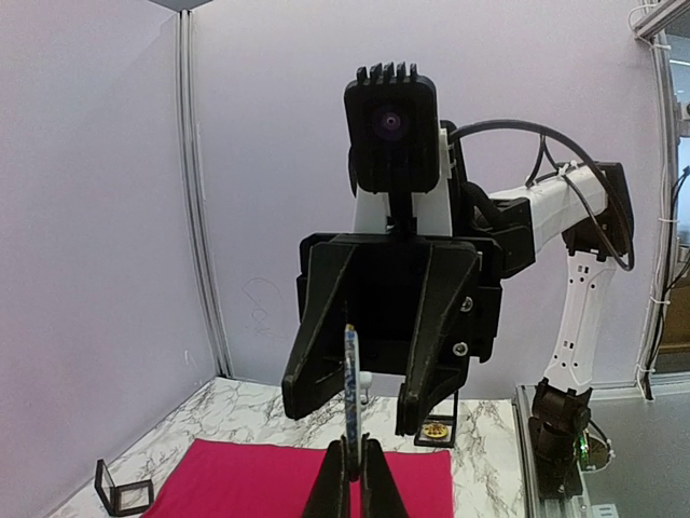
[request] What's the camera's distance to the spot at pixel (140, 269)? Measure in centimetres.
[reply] around 67.4 centimetres
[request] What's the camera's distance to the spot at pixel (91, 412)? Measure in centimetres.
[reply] around 51.8 centimetres
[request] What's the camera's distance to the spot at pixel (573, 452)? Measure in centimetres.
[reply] around 44.2 centimetres
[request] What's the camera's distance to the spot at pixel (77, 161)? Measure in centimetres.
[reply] around 51.3 centimetres
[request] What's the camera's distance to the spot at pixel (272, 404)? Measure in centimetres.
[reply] around 73.4 centimetres
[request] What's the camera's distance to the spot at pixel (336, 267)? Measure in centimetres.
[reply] around 15.2 centimetres
